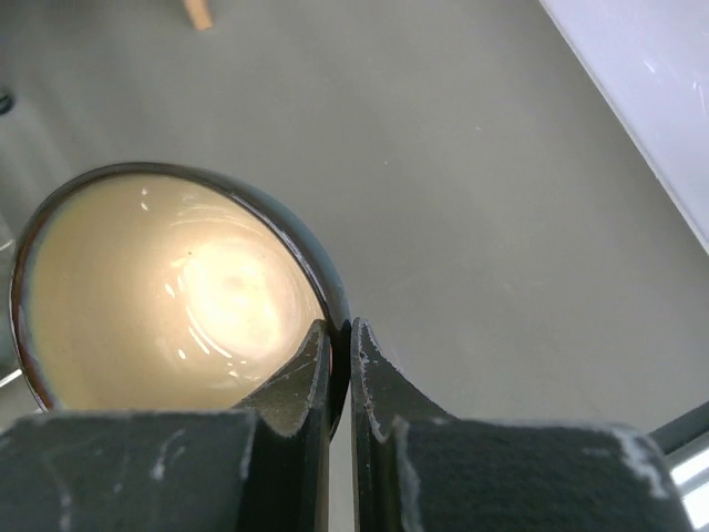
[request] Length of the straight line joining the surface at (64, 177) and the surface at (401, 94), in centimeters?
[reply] roughly 29.1 centimeters
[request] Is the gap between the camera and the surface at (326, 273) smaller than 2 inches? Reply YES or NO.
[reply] NO
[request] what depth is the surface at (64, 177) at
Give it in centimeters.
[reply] roughly 35.4 centimeters
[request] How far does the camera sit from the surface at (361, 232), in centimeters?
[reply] roughly 34.9 centimeters
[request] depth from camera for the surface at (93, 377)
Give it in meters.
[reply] roughly 0.164 meters
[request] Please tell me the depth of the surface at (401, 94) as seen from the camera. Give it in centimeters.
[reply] roughly 37.8 centimeters
